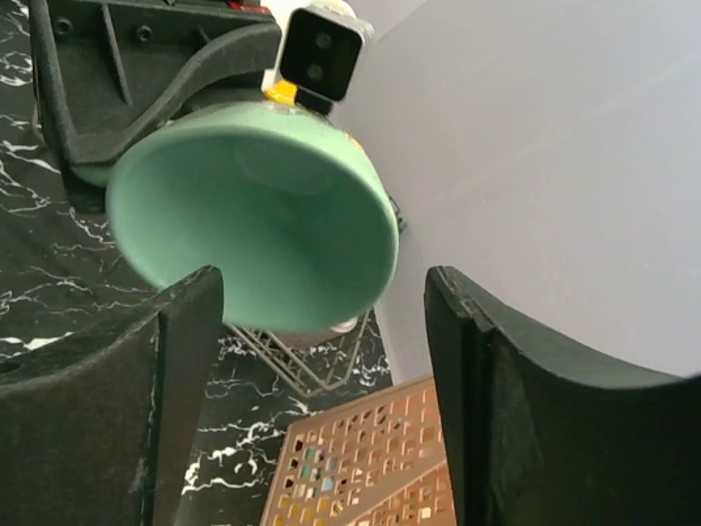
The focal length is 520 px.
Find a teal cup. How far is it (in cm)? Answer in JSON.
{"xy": [256, 191], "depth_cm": 20.7}
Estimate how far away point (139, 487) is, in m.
0.088
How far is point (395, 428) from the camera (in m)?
0.497
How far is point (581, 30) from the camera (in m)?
0.791
